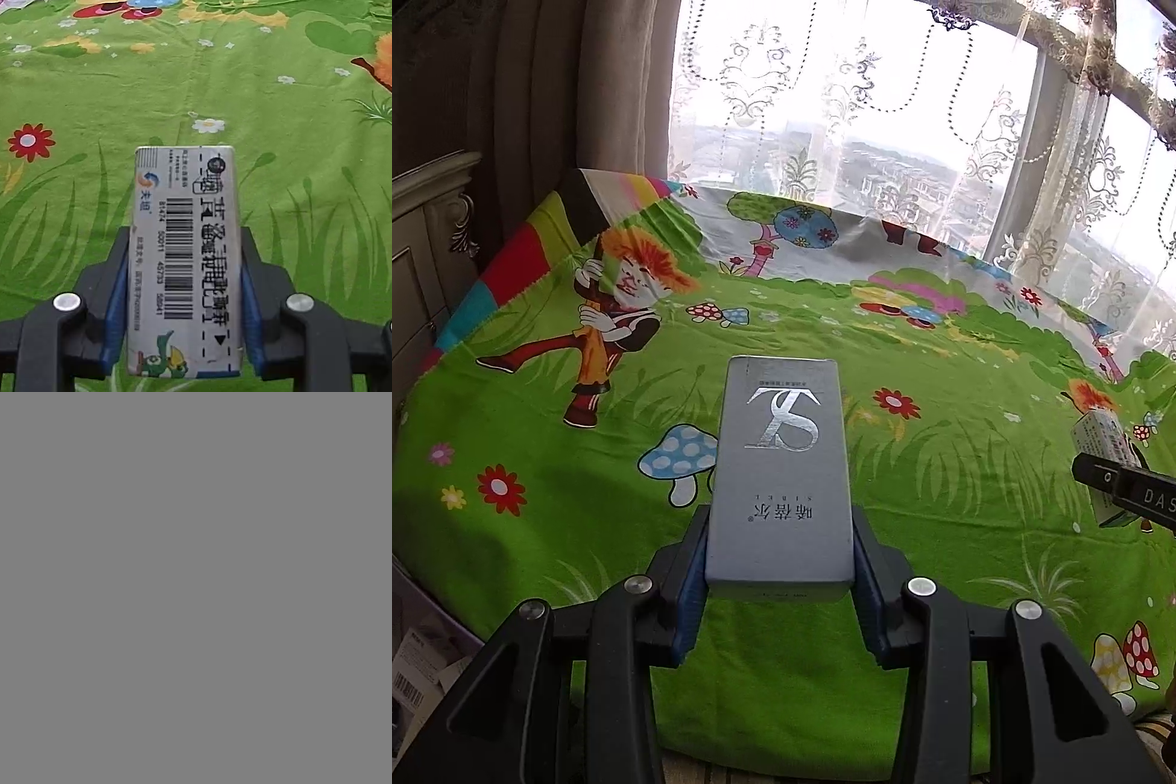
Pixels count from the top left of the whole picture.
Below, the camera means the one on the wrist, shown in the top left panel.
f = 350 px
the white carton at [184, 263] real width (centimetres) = 3.2
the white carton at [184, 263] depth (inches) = 3.7
